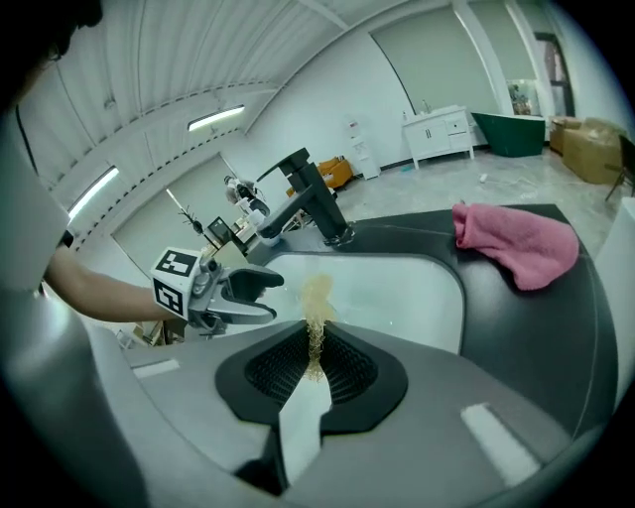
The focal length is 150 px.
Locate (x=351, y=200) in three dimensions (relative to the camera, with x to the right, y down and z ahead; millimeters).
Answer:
(594, -792, 2467)

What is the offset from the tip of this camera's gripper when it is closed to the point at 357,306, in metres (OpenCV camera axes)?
(0.064, 0.030, 0.092)

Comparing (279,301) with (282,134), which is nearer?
(279,301)

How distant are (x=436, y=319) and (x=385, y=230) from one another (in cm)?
16.4

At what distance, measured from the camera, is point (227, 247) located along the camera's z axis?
1.306 ft

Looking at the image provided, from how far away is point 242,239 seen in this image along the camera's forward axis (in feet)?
12.431

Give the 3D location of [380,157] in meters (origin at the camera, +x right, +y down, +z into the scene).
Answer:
(1.289, -1.827, 2.644)

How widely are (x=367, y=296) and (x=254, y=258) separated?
416mm

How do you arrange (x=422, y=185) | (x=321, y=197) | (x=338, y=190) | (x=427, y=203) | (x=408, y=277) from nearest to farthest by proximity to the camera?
1. (x=408, y=277)
2. (x=321, y=197)
3. (x=427, y=203)
4. (x=422, y=185)
5. (x=338, y=190)

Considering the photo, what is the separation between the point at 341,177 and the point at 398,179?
1.235 m

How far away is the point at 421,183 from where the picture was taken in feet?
5.680

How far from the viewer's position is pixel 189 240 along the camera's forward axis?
3002 millimetres

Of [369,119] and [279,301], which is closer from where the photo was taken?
[279,301]

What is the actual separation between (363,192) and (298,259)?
2473mm

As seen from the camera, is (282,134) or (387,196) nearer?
(387,196)

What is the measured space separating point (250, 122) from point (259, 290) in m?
5.021

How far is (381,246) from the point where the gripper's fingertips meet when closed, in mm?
173

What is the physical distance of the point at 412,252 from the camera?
18.9 centimetres

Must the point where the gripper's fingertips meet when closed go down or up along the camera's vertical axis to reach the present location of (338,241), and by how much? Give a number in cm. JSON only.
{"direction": "up", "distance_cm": 6.4}

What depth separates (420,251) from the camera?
0.183m

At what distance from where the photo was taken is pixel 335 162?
311.1cm

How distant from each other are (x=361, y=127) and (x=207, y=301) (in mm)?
3439

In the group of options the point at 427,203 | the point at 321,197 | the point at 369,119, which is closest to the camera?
the point at 321,197

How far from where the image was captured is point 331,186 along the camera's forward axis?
3.071m

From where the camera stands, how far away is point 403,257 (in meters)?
0.201

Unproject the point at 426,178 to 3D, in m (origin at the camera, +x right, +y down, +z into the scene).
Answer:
(1.558, -0.987, 1.750)

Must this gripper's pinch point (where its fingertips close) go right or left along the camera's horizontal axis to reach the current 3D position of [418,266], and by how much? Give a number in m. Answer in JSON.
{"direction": "right", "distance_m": 0.145}
